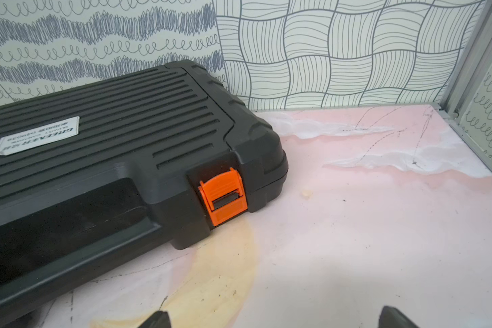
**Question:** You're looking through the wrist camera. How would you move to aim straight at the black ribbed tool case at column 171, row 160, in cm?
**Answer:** I'd say 8.6 cm to the left and 2.6 cm up.

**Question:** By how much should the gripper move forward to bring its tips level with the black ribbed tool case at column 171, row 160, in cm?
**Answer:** Roughly 11.6 cm ahead of the tips.

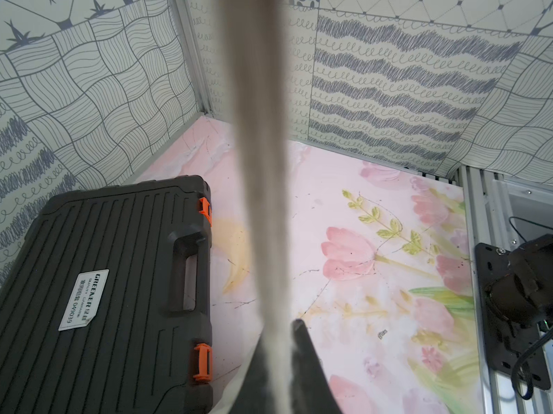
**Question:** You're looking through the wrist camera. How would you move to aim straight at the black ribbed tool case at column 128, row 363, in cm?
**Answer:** I'd say 17.9 cm to the left and 18.7 cm down.

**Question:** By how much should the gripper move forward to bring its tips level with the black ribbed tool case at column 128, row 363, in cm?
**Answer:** Roughly 9.8 cm ahead of the tips.

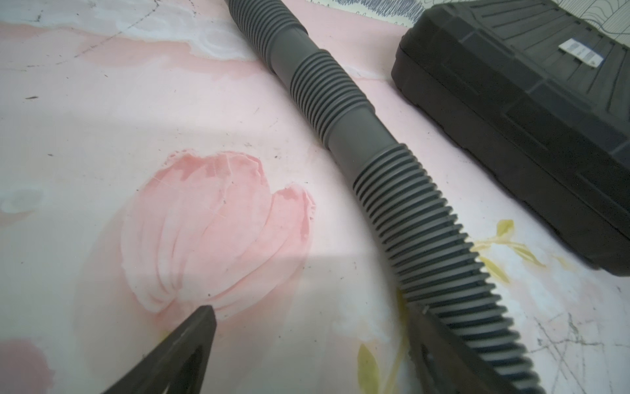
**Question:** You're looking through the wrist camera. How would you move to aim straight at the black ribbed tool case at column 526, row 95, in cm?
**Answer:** I'd say 17.0 cm to the right and 7.3 cm up.

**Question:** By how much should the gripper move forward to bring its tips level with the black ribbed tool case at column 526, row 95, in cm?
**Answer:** Roughly 12.5 cm ahead of the tips.

